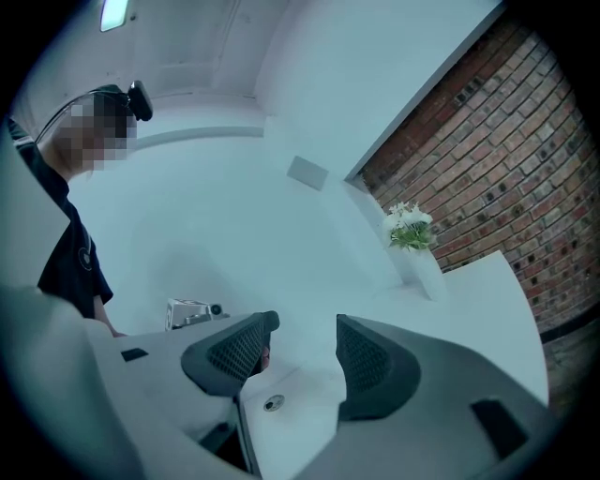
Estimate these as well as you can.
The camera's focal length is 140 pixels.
Input: Taking 20 centimetres as the threshold, is the vase beyond it from the camera? (yes/no)
Not visible? Then just say 'missing'.
Output: Yes
Input: how far away is pixel 394,158 from the camera in this shot
[cm] Reply in plain English.
Output: Maybe 59.6 centimetres.
